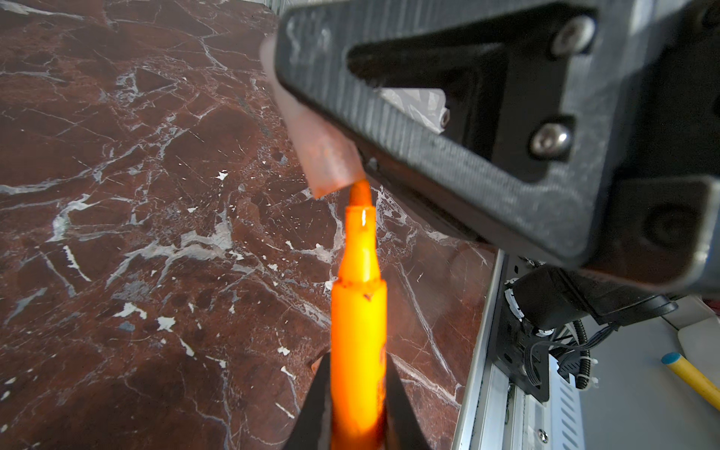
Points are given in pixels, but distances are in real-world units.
measured distance point (294, 180) to point (222, 248): 0.116 metres
depth reading for point (600, 429): 0.271 metres
estimated depth of point (523, 418): 0.241 metres
point (303, 242) observed depth: 0.257 metres
point (523, 418) to point (303, 242) straight line: 0.265 metres
